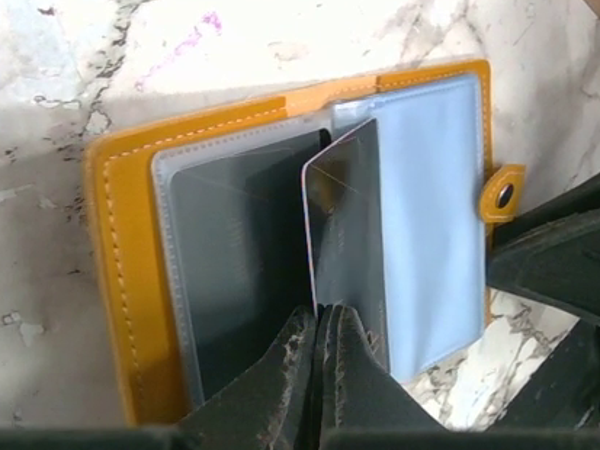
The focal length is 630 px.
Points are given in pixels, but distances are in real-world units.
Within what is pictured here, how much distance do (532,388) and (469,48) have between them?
0.170 m

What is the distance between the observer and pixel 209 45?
14.7 cm

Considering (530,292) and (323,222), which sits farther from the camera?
(530,292)

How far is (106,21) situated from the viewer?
5.14 inches

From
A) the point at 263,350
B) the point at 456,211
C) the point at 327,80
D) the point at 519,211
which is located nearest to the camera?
the point at 263,350

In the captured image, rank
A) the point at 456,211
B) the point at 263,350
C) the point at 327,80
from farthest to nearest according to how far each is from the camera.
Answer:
the point at 456,211, the point at 327,80, the point at 263,350

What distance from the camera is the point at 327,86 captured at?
16.7 cm

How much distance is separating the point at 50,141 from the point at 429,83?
0.111m

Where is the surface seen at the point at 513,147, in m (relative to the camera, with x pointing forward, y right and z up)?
(0.245, 0.085, 0.031)

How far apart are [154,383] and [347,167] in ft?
0.236

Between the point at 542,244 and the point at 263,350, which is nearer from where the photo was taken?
the point at 263,350

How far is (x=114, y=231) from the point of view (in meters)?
0.118

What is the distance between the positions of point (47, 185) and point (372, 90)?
9.2cm

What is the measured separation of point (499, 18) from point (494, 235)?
8.0 cm

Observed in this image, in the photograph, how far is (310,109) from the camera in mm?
157

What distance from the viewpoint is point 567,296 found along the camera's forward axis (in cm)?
21.5

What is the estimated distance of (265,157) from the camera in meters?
0.143

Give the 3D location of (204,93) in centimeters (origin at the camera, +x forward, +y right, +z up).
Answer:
(14.8, -2.2, 3.0)

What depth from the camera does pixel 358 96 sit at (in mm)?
173

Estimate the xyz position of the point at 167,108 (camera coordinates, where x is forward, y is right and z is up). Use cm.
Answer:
(14.2, -2.9, 2.6)

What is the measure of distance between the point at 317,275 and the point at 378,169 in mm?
41

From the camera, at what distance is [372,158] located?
17.3cm

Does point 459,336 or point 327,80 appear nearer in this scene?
point 327,80
